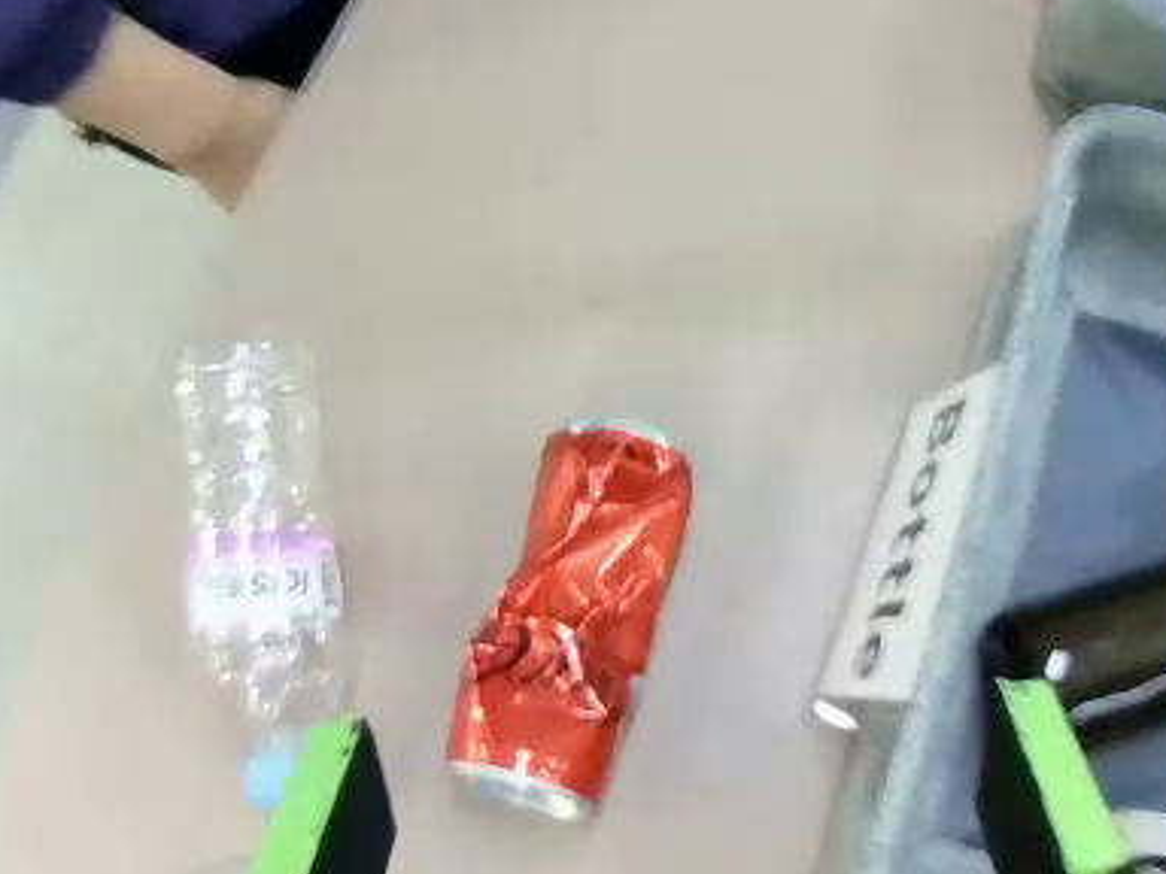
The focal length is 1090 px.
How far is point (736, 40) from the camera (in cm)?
46.0
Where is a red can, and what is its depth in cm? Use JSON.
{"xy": [572, 617], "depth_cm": 34.4}
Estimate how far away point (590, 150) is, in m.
0.45
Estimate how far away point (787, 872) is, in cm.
34.8
